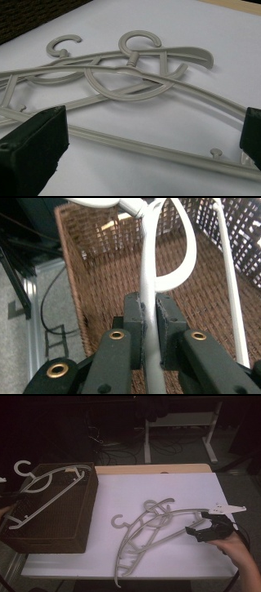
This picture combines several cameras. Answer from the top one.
The spot at (180, 108) lies at roughly 8.6 inches from the camera.
The camera is separated from the bottom bar at (159, 148) by 7.3 inches.
The spot at (44, 159) appears at a camera distance of 2.7 inches.
The actual distance between the spot at (180, 108) and the bottom bar at (159, 148) is close to 2.4 inches.
In camera coordinates, the spot at (184, 112) has a depth of 8.4 inches.
Measured from the camera, the farther of the spot at (126, 119) and the spot at (159, 29) is the spot at (159, 29).
Measured from the camera, the spot at (125, 168) is 7.0 inches away.
